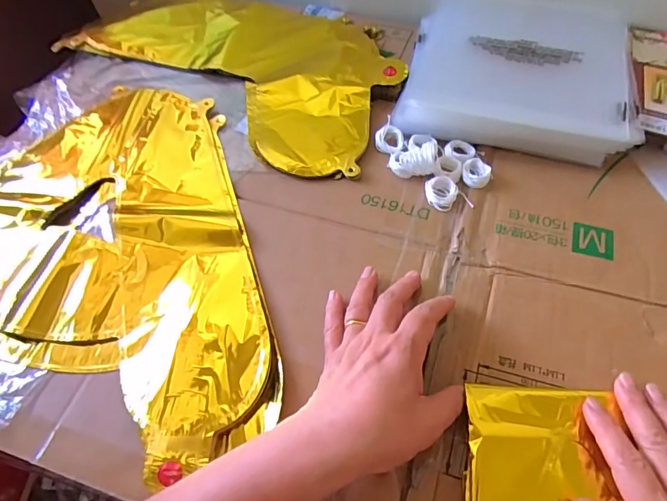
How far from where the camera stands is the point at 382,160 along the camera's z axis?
1.482 ft

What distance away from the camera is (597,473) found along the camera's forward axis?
0.942ft

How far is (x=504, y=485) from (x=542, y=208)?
0.239m

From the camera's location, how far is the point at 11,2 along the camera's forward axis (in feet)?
3.443

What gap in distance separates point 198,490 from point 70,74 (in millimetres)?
533

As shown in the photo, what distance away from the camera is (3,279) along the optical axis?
41.8cm

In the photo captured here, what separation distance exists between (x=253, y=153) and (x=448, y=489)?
34.6 centimetres

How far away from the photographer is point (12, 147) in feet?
1.665

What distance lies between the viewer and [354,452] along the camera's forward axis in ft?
0.819

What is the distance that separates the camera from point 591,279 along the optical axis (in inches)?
14.26

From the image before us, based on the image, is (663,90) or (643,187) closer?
(643,187)

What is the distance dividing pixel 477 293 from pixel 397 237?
0.085 meters

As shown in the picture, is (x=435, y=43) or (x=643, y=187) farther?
(x=435, y=43)

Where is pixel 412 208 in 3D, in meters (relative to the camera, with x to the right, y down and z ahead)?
(0.072, -0.038, 0.418)

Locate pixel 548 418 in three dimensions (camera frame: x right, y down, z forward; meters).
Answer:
(0.145, 0.114, 0.300)

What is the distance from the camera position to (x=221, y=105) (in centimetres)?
52.0

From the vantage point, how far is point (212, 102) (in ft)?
1.704

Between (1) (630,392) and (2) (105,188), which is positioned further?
(2) (105,188)

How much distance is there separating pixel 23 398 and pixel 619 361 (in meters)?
0.442

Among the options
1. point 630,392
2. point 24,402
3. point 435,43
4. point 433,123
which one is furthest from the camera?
point 435,43

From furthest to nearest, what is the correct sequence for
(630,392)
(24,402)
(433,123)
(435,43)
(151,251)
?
1. (435,43)
2. (433,123)
3. (151,251)
4. (24,402)
5. (630,392)

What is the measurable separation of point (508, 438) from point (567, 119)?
11.80 inches

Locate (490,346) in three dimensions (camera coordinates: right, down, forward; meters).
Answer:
(0.118, 0.073, 0.339)
